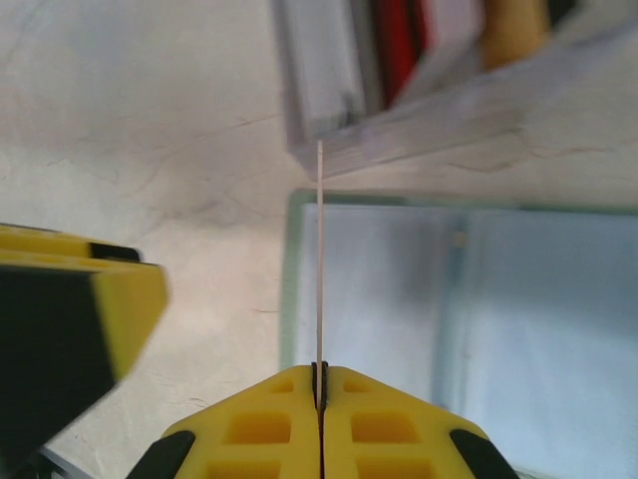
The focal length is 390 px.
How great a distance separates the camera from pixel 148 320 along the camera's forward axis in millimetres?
131

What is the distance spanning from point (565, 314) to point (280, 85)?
0.16 metres

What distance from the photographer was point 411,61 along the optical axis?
11.1cm

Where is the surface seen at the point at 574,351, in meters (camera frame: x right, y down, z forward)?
(0.094, 0.040, 0.140)

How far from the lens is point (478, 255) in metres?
0.15

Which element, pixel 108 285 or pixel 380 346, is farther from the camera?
pixel 380 346

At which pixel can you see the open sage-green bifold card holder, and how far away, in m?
(399,300), 0.170 m

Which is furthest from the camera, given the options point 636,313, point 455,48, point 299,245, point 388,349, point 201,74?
point 201,74

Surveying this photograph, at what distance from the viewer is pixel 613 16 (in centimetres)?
13.0

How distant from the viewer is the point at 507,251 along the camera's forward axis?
149 millimetres

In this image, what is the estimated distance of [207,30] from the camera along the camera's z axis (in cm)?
21.6

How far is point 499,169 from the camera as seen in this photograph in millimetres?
149

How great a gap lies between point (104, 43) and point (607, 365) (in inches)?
12.76

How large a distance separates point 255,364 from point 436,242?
0.381 ft

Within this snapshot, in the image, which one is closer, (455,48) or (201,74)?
(455,48)

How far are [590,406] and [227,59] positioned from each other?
0.23m

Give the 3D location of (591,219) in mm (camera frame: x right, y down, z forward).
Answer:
(97, -8, 136)

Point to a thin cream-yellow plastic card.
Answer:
[319,259]

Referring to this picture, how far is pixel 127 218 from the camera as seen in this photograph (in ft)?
0.84
